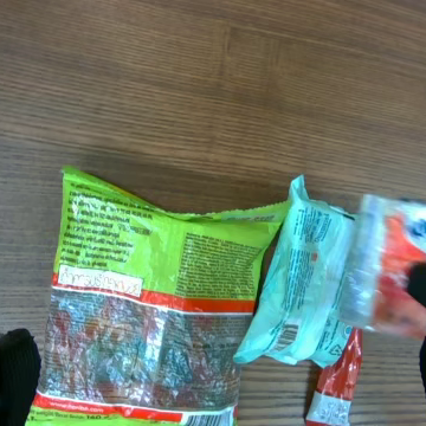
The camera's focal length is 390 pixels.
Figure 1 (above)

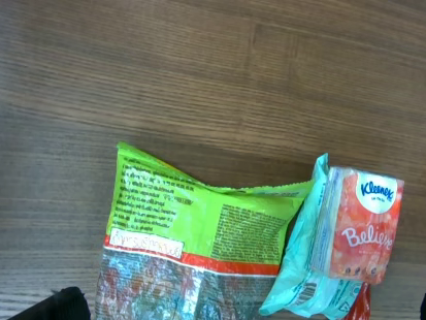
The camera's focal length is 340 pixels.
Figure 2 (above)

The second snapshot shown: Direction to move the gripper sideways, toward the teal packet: right.
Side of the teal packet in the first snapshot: right.
